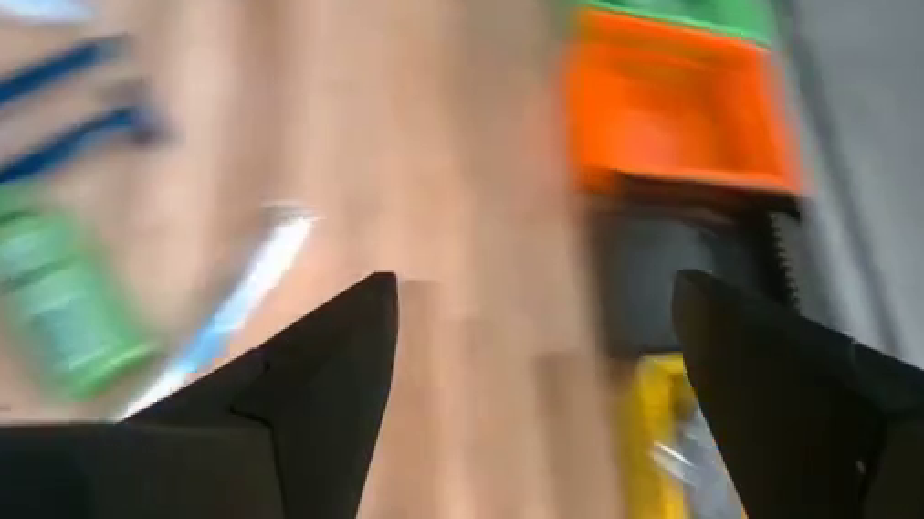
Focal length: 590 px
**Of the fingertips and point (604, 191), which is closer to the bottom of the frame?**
the fingertips

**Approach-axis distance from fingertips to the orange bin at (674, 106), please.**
0.350 m

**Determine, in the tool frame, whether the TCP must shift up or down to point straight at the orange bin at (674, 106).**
down

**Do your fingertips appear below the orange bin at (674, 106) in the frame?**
yes

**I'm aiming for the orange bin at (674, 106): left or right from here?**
right

